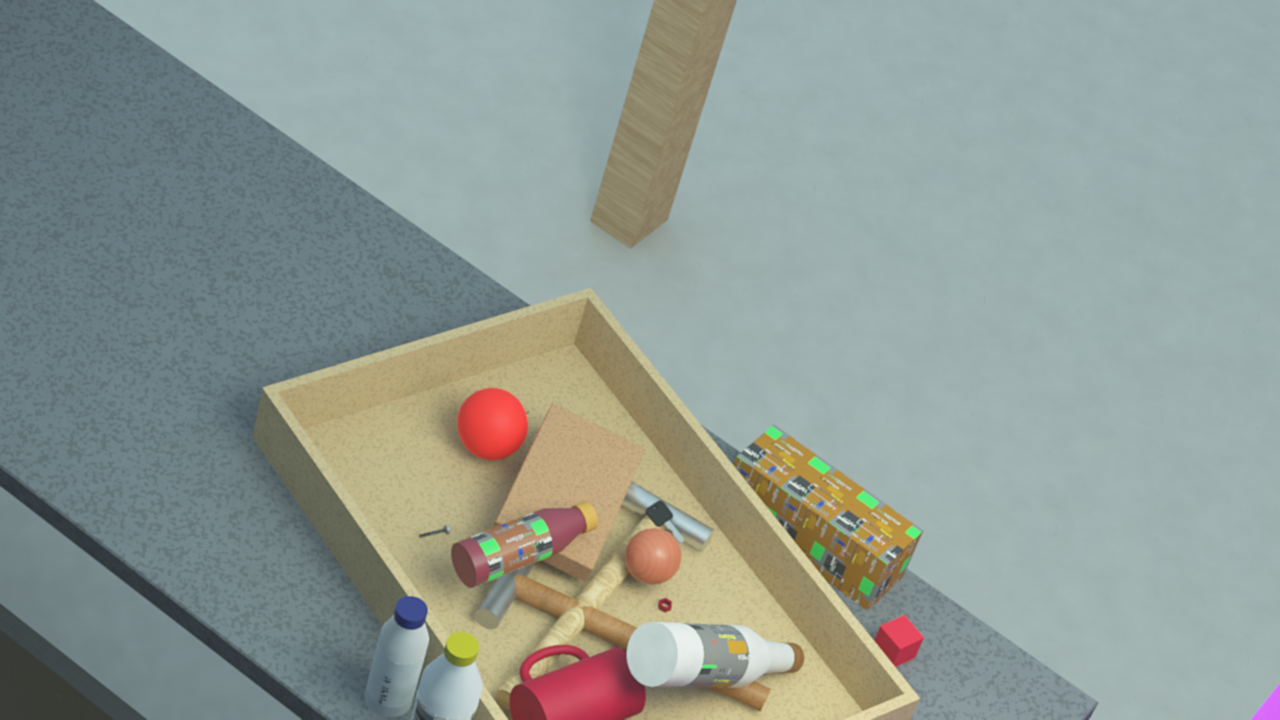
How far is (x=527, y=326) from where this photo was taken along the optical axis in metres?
3.167

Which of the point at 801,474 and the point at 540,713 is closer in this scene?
the point at 540,713

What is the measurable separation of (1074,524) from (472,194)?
1087 millimetres

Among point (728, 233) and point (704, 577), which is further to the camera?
point (728, 233)

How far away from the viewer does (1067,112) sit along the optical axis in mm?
5292

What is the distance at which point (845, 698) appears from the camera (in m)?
2.977

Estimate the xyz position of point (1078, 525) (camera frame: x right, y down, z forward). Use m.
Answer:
(0.670, 0.253, 4.576)

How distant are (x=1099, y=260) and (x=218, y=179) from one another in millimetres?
2123

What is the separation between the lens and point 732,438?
4541 millimetres

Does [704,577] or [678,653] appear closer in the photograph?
[678,653]

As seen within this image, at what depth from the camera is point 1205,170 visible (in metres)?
5.264

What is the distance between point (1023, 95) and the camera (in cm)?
529.8

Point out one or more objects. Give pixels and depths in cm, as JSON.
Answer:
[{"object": "key", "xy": [662, 518], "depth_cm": 305.2}, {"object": "block", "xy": [899, 640], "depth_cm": 300.7}]

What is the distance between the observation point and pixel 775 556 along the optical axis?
9.928 ft

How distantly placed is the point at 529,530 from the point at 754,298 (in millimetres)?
1897

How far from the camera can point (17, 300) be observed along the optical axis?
3.107 metres

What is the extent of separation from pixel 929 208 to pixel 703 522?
6.602ft

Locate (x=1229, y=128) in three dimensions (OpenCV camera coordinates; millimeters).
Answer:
(1056, -415, 5365)
